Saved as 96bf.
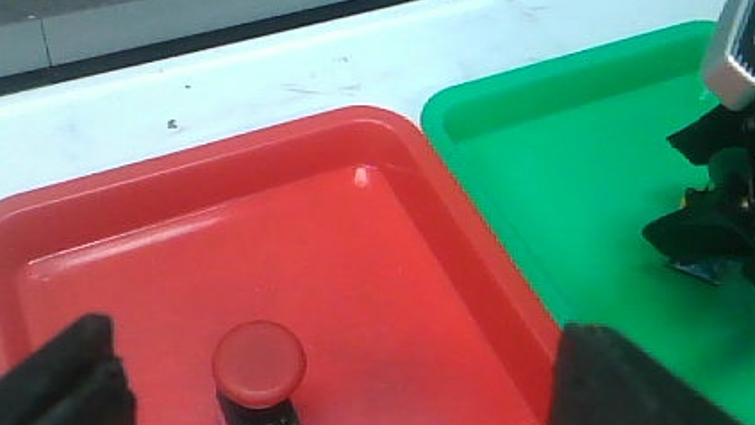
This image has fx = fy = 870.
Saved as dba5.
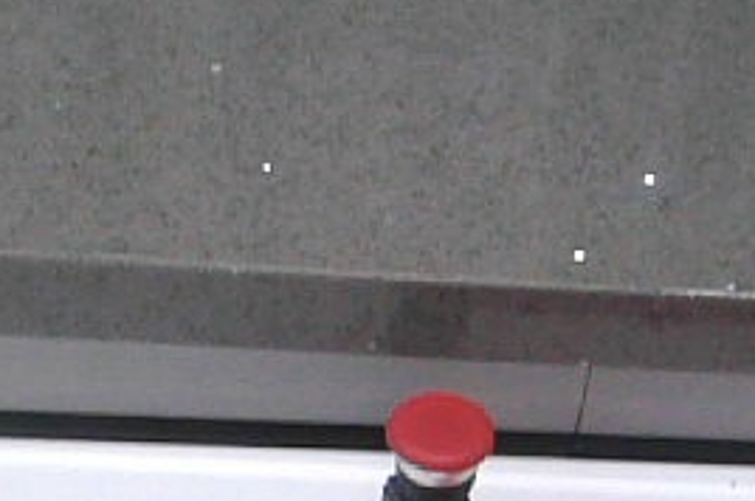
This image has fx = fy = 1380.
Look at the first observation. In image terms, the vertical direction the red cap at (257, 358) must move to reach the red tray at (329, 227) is up.
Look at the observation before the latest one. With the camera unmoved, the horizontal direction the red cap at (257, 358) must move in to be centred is right.
